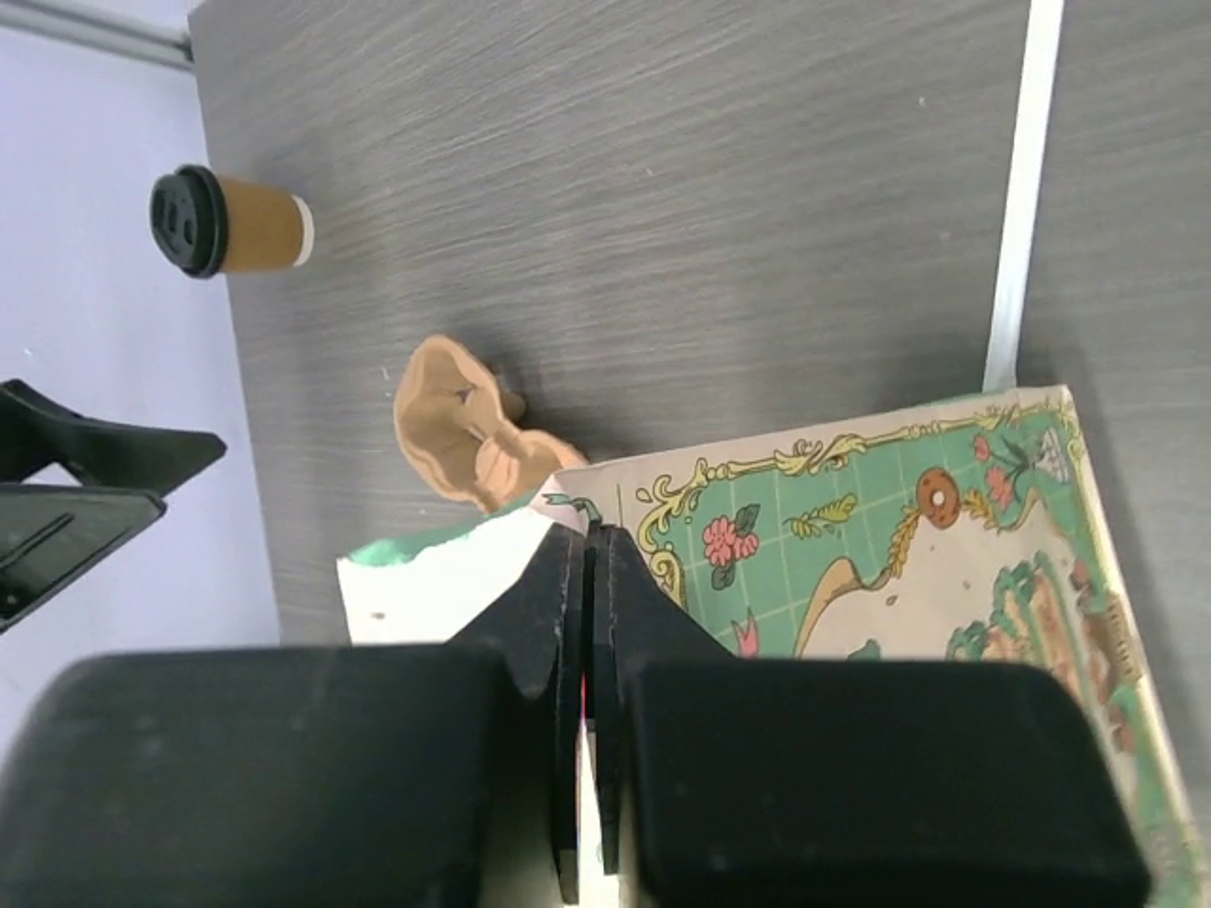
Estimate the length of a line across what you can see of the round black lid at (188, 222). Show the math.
True size ≈ 8.2 cm
Edges: (188, 165), (188, 273)
Size in pixels = 273 - 165 = 108 px
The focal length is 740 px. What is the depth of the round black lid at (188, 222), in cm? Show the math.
Depth = focal length * true size / size in pixels = 740 * 8.2 / 108 = 56.2 cm
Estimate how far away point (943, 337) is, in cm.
35.6
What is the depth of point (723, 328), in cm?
42.5
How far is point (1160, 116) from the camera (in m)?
0.295
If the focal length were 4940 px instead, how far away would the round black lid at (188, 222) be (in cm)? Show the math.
Depth = focal length * true size / size in pixels = 4940 * 8.2 / 108 = 375.1 cm
